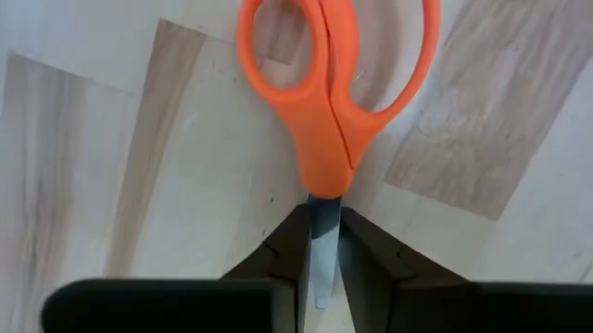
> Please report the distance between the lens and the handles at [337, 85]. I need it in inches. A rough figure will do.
3 in.
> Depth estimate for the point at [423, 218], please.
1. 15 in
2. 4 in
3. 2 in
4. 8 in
2
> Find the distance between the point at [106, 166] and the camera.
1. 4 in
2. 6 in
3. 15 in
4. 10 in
1
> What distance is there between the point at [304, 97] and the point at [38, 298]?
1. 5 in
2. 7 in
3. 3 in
1
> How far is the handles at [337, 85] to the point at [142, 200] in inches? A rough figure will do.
3 in.
